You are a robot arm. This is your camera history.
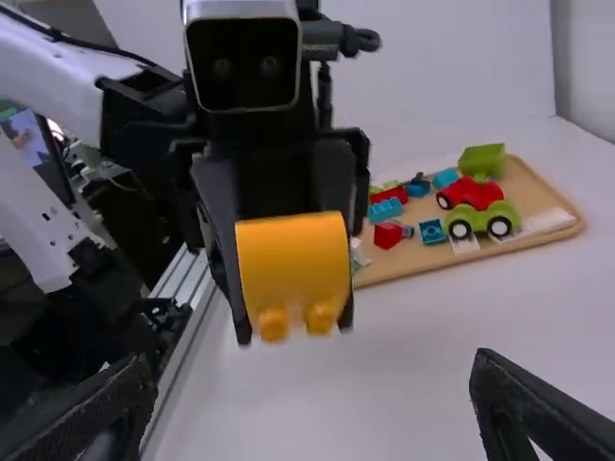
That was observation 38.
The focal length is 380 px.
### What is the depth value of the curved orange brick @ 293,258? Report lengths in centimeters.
11.3 cm.

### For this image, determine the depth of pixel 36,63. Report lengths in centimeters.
25.0 cm.

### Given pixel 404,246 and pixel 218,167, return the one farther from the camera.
Pixel 404,246.

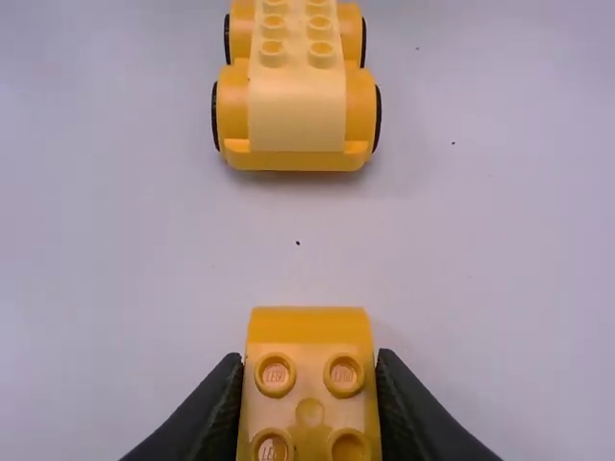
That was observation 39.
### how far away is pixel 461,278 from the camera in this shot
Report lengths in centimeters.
12.6 cm.

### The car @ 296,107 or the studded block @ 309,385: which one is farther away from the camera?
The car.

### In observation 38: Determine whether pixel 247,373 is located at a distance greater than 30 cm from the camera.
Yes.

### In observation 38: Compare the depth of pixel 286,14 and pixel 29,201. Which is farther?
Pixel 29,201.

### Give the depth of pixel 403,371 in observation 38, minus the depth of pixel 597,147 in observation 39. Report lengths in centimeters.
22.2 cm.

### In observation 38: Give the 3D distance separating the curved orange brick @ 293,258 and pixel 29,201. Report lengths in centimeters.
36.3 cm.

